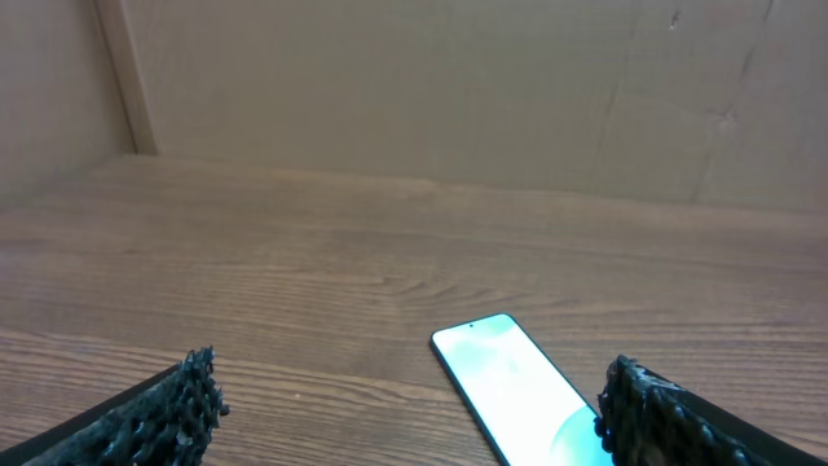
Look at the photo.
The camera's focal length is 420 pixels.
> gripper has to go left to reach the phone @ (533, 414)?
No.
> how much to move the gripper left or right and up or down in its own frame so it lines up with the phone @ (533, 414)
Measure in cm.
right by 7.9, then down by 15.6
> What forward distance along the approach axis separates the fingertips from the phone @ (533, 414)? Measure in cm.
12.5
